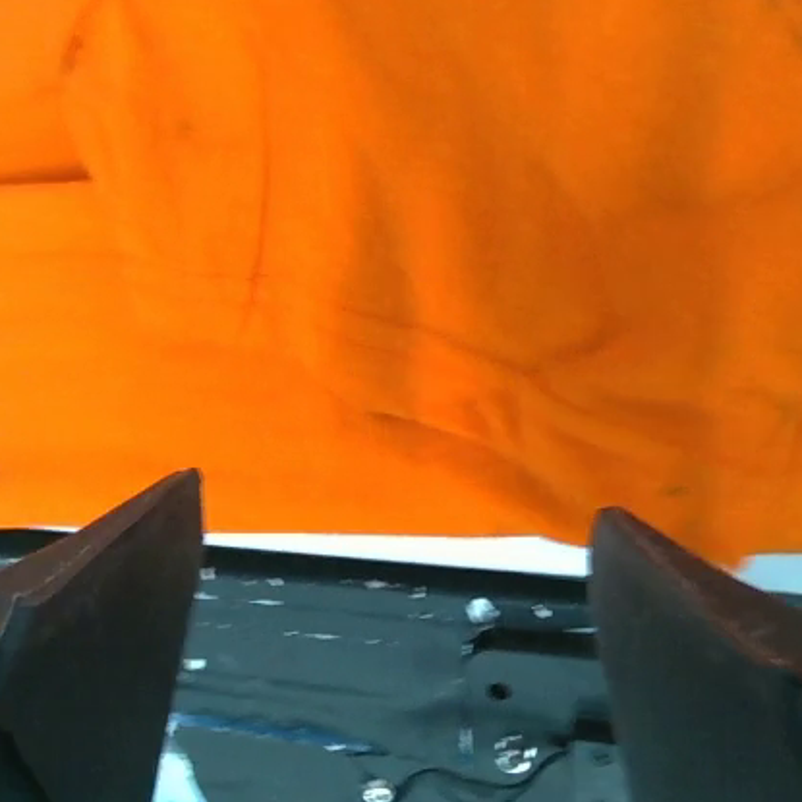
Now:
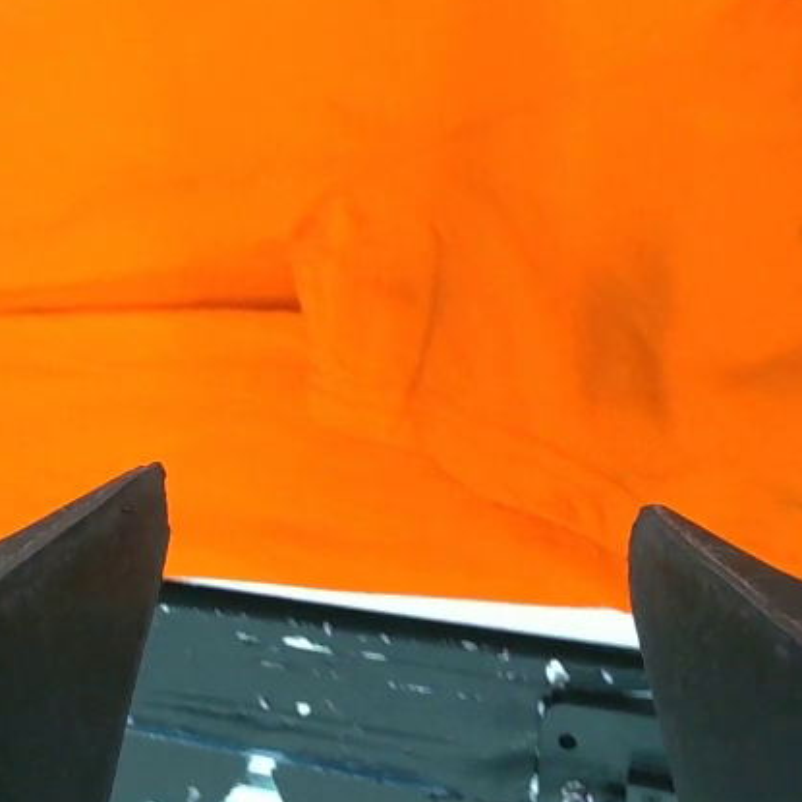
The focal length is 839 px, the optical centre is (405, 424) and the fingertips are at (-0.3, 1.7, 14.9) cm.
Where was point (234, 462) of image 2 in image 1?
[58, 384]
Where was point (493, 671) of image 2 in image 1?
[408, 613]
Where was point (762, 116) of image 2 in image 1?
out of view
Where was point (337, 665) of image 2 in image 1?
[226, 614]
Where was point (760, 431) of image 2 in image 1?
[716, 297]
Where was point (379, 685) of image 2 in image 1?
[278, 633]
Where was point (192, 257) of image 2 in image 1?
out of view
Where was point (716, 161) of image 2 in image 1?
out of view
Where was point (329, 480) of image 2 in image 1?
[175, 397]
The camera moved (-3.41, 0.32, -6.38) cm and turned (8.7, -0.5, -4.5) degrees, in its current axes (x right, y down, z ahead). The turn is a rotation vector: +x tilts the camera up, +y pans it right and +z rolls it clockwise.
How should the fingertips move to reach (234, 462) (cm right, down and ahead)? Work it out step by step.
Same point in image 1: (58, 384)
Lens distortion: small
Without the rotation = (58, 384) rotated by (-8.7, 0.5, 4.5) degrees = (65, 485)
Disparity in x = 65 - 234 = -169 px
Pixels from centre = 65 - 405 = -340 px
Depth = (focal length × move right - pixels from centre × move ahead) / disparity = (839 × (-3.41) - (-340) × (-6.38)) / (-169) = (-2860.99 - 2169.2) / (-169) = -5030.19 / (-169) = 29.8 cm
Right of the camera = (x - centre x) × depth / focal length = (234 - 405) × 29.8 / 839 = -6.1 cm
Down from the camera = (y - centre y) × depth / focal length = (462 - 424) × 29.8 / 839 = 1.3 cm
From the fingertips = (right, down, depth) - fingertips = (-6.1, 1.3, 29.8) - (-0.3, 1.7, 14.9) = (-5.8, -0.4, 14.9) cm
Would the fingertips close on that exact spot? no
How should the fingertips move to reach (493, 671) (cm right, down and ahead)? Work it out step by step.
Same point in image 1: (408, 613)
Lens distortion: small
Without the rotation = (408, 613) rotated by (-8.7, 0.5, 4.5) degrees = (395, 753)
Disparity in x = 395 - 493 = -98 px
Pixels from centre = 395 - 405 = -10 px
Depth = (focal length × move right - pixels from centre × move ahead) / disparity = (839 × (-3.41) - (-10) × (-6.38)) / (-98) = (-2860.99 - 63.8) / (-98) = -2924.79 / (-98) = 29.8 cm
Right of the camera = (x - centre x) × depth / focal length = (493 - 405) × 29.8 / 839 = 3.1 cm
Down from the camera = (y - centre y) × depth / focal length = (671 - 424) × 29.8 / 839 = 8.8 cm
From the fingertips = (right, down, depth) - fingertips = (3.1, 8.8, 29.8) - (-0.3, 1.7, 14.9) = (3.4, 7.1, 14.9) cm
Would the fingertips close on that exact spot? no
